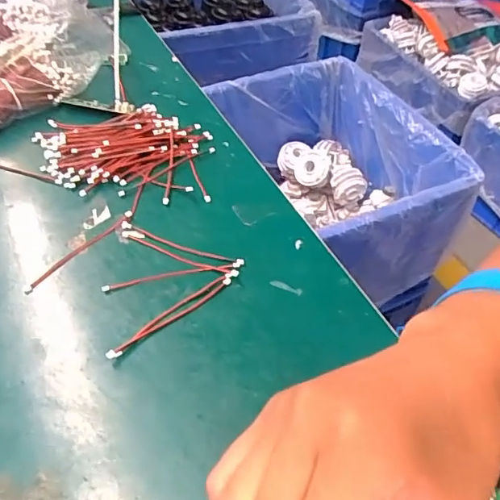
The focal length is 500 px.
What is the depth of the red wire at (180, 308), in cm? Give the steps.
Opposite edges: (105, 356), (239, 273)
Real size ≈ 11.6 cm
Size in pixels = √((239 - 105)² + (356 - 273)²) = 158 px
Depth = focal length × real size / size in pixels = 500 × 11.6 / 158 = 36.7 cm
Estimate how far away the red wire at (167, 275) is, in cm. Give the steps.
Opposite edges: (102, 291), (243, 265)
Real size ≈ 11.2 cm
Size in pixels = √((243 - 102)² + (291 - 265)²) = 143 px
Depth = focal length × real size / size in pixels = 500 × 11.2 / 143 = 39.2 cm
